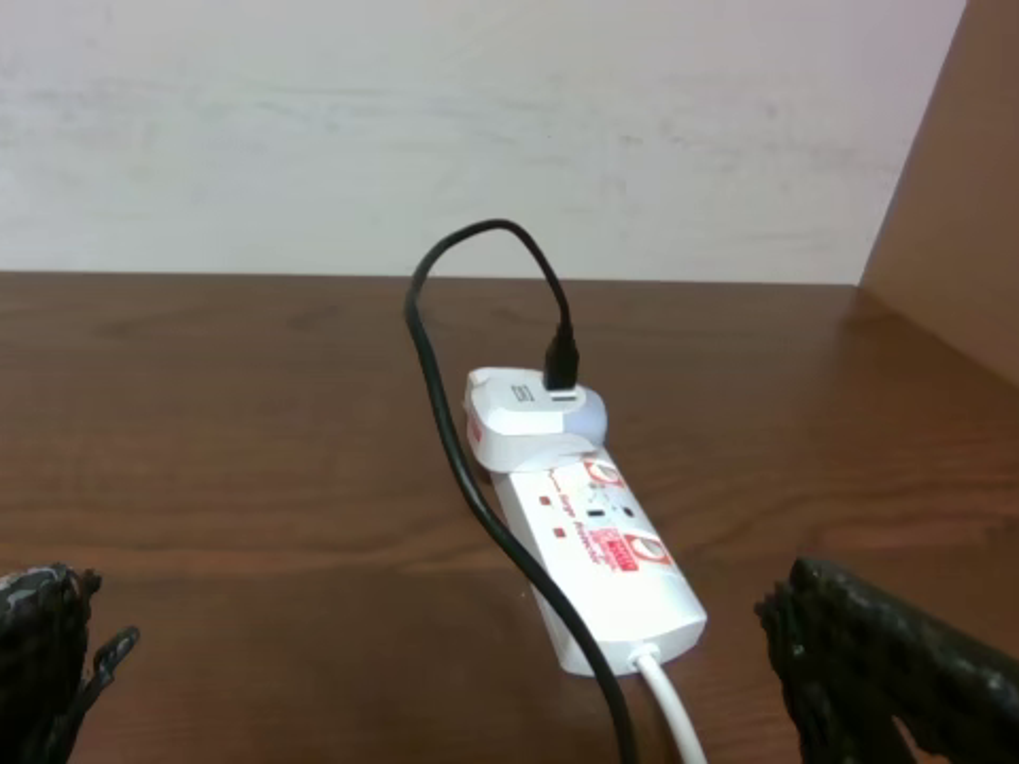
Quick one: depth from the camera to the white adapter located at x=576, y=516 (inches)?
13.0 inches

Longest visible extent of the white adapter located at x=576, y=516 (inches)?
6.1 inches

